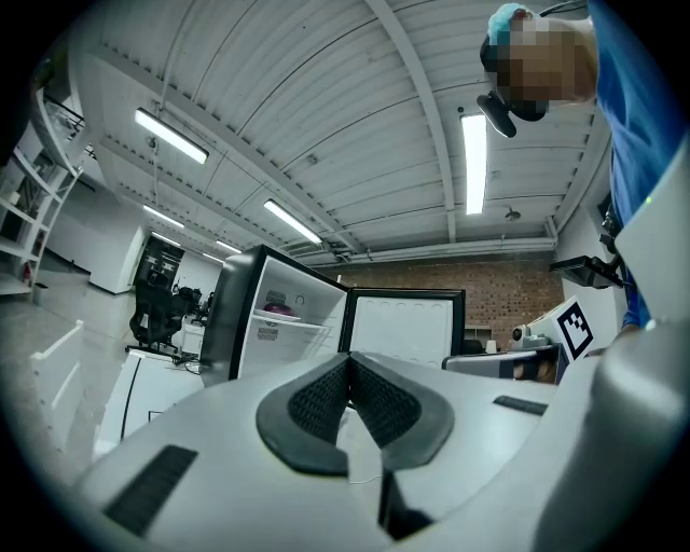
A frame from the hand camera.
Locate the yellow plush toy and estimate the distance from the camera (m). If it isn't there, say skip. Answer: skip
